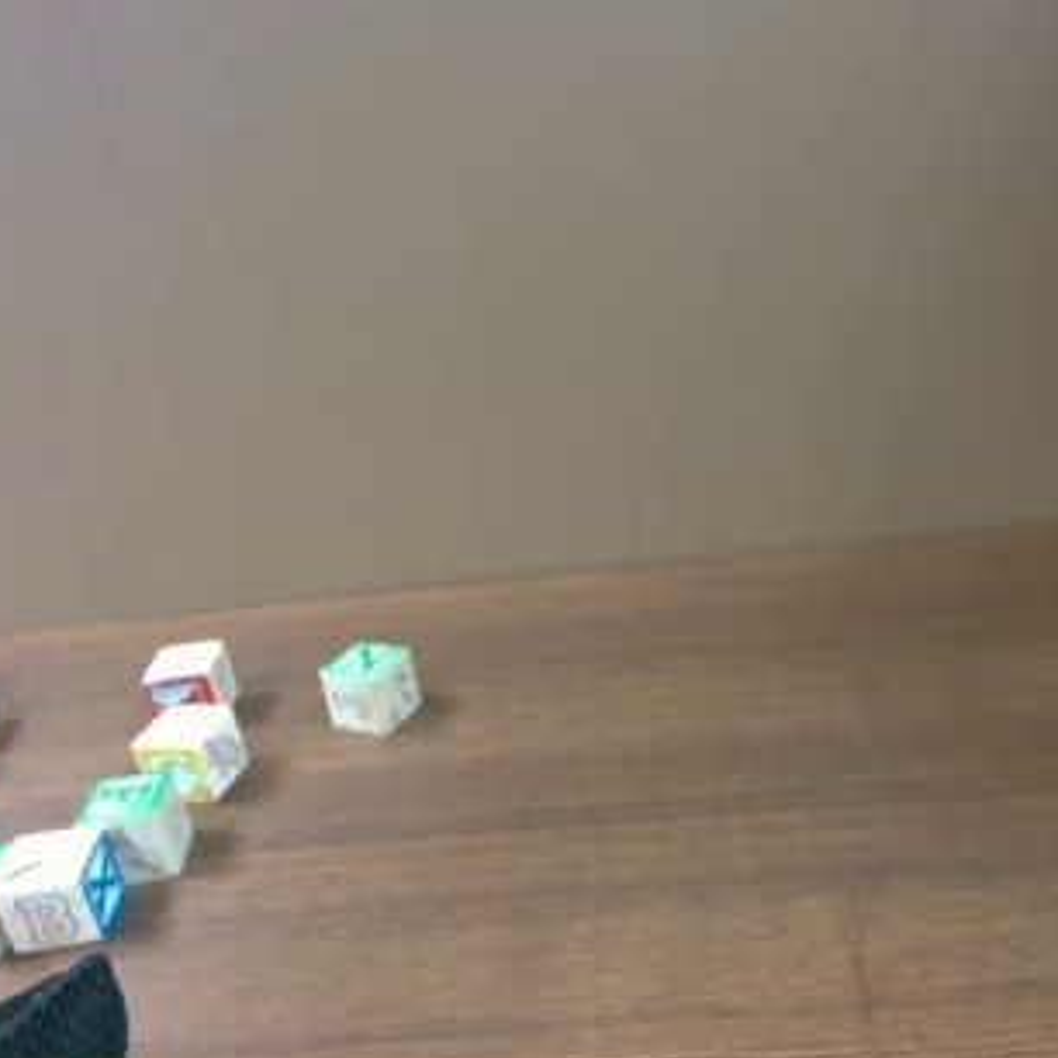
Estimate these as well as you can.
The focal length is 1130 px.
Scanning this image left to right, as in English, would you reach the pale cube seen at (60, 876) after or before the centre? Before
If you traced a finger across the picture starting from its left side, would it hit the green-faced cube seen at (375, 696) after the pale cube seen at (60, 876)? Yes
